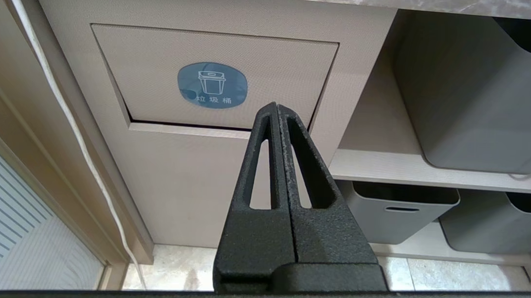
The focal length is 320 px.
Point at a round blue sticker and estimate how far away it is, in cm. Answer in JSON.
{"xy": [211, 82], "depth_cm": 44.5}
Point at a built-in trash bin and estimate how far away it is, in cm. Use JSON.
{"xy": [395, 209], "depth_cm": 73.7}
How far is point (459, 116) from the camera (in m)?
0.541
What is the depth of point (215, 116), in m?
0.512
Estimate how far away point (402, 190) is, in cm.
83.1
